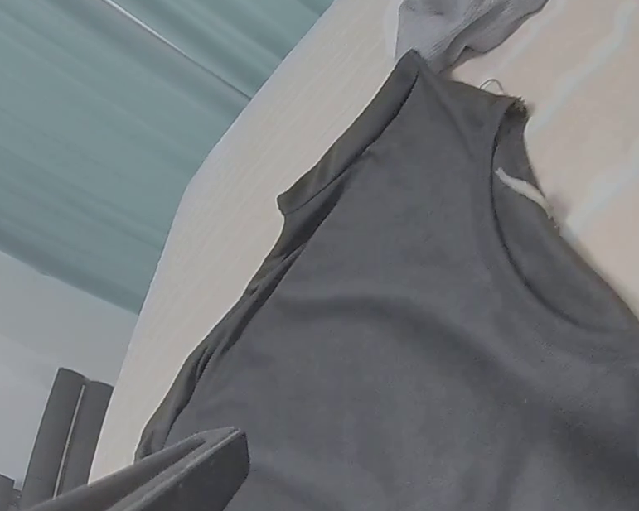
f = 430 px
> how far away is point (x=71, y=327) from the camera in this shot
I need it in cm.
244 cm.
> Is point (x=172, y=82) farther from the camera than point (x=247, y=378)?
Yes.
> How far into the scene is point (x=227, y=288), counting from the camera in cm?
56 cm.
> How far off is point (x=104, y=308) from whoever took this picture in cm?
263 cm.
